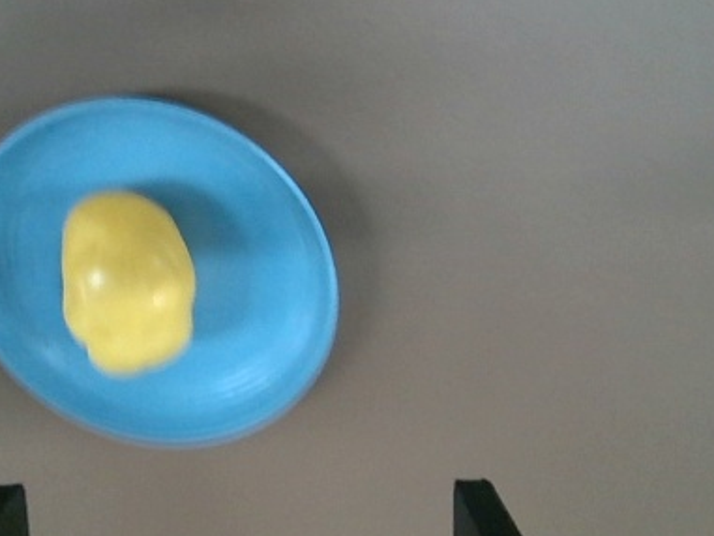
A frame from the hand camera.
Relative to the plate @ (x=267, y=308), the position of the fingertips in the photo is lower.
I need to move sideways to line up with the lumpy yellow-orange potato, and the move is 64 millimetres to the left.
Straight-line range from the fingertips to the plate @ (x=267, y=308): 230 millimetres.
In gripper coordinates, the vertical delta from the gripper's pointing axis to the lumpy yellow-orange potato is 21 millimetres up.
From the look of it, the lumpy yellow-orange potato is 346 millimetres from the camera.
